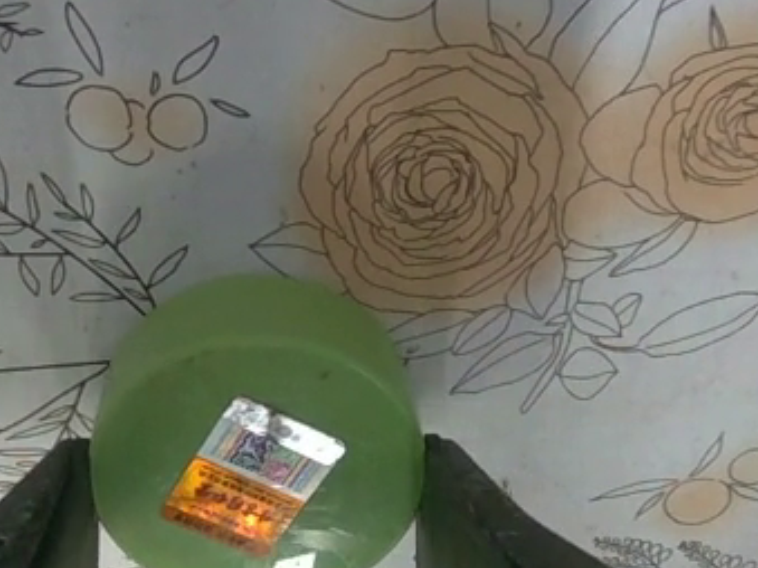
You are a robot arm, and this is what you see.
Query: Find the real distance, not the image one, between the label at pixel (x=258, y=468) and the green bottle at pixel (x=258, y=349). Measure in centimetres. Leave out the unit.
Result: 2
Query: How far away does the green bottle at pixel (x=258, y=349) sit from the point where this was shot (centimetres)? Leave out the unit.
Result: 13
